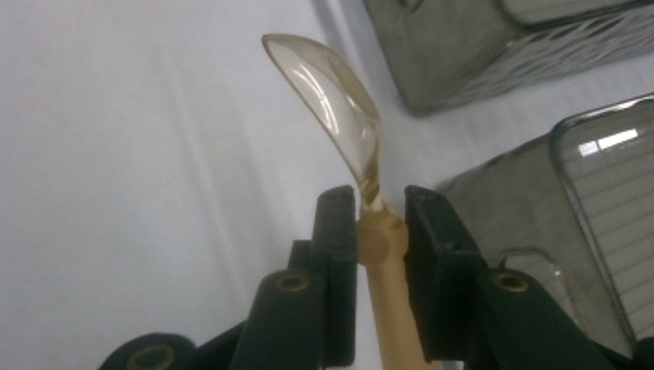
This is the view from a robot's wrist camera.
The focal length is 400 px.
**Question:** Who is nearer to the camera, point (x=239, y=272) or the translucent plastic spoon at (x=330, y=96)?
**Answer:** the translucent plastic spoon at (x=330, y=96)

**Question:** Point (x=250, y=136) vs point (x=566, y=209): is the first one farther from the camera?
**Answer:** yes

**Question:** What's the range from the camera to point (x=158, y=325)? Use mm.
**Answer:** about 148 mm

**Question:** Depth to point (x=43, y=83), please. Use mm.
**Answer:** about 155 mm

